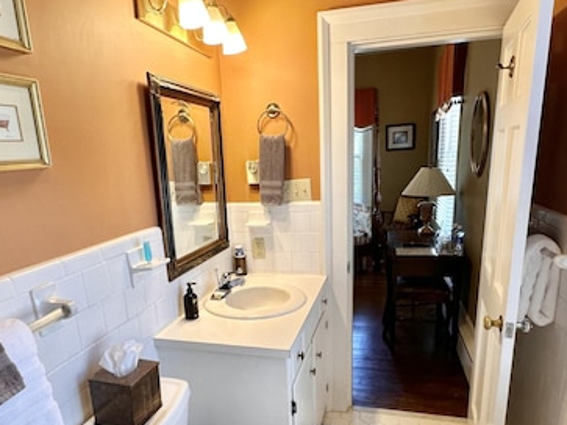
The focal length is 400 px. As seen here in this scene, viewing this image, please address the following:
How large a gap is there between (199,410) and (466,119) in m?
3.04

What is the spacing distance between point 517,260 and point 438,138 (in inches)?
144

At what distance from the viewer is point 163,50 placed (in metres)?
1.58

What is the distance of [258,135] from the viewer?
207 cm

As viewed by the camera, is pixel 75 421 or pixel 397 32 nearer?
pixel 75 421

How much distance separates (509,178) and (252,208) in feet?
3.87

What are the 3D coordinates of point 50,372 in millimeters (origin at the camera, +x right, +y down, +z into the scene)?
(-596, 413, 968)

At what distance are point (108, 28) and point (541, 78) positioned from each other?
128 cm

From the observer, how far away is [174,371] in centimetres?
145

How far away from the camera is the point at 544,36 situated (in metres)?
1.15

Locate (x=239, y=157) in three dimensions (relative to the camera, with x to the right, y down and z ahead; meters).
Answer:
(-0.23, -0.27, 2.09)

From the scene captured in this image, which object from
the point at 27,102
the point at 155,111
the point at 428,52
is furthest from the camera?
the point at 428,52

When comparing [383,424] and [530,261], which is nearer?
[530,261]

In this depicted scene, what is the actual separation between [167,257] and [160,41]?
2.63 feet

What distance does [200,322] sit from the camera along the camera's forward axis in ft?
5.06

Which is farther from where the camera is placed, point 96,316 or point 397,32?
point 397,32

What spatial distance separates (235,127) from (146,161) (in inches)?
29.3

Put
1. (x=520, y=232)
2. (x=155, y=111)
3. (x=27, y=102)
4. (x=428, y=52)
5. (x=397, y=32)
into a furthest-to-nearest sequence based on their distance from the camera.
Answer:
1. (x=428, y=52)
2. (x=397, y=32)
3. (x=155, y=111)
4. (x=520, y=232)
5. (x=27, y=102)

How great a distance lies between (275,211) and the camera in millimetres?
2082

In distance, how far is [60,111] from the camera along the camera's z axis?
108 centimetres

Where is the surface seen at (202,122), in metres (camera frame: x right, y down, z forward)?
(-0.37, -0.39, 1.84)

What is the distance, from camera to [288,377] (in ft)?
4.33

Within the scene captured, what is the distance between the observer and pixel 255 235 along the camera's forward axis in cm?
210
